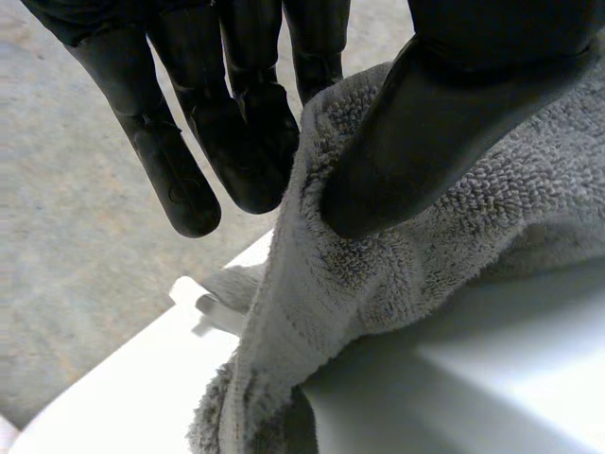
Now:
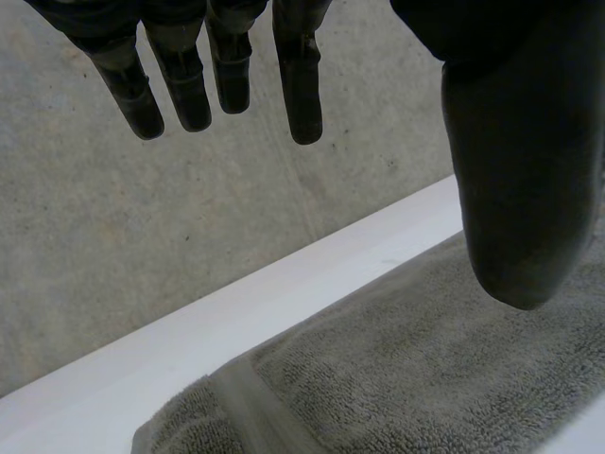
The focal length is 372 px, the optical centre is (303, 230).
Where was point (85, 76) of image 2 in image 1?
[41, 58]
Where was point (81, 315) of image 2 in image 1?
[105, 309]
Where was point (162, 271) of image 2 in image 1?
[175, 249]
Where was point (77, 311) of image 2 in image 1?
[99, 306]
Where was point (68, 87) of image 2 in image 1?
[26, 73]
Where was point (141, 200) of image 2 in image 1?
[135, 179]
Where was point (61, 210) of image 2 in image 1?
[56, 206]
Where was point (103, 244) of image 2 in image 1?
[108, 233]
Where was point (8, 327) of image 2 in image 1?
[35, 335]
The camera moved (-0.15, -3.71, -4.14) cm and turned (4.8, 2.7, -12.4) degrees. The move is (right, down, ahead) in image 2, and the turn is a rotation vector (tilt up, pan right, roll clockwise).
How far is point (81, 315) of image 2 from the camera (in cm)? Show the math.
Same point in image 1: (105, 309)
Lens distortion: small
With the camera's turn undone = (105, 309) rotated by (-4.8, -2.7, 12.4) degrees = (62, 296)
Disparity in x = 62 - 81 = -19 px
Pixels from centre = 62 - 303 = -241 px
Depth = (focal length * move right - pixels from centre * move ahead) / disparity = (372 * (-0.15) - (-241) * (-4.14)) / (-19) = (-55.8 - 997.74) / (-19) = -1053.54 / (-19) = 55.4 cm
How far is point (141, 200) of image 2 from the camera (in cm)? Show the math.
Same point in image 1: (135, 179)
Lens distortion: small
With the camera's turn undone = (135, 179) rotated by (-4.8, -2.7, 12.4) degrees = (128, 172)
Disparity in y = 172 - 200 = -28 px
Pixels from centre = 172 - 230 = -58 px
Depth = (focal length * move down - pixels from centre * move ahead) / disparity = (372 * (-3.71) - (-58) * (-4.14)) / (-28) = (-1380.12 - 240.12) / (-28) = -1620.24 / (-28) = 57.9 cm
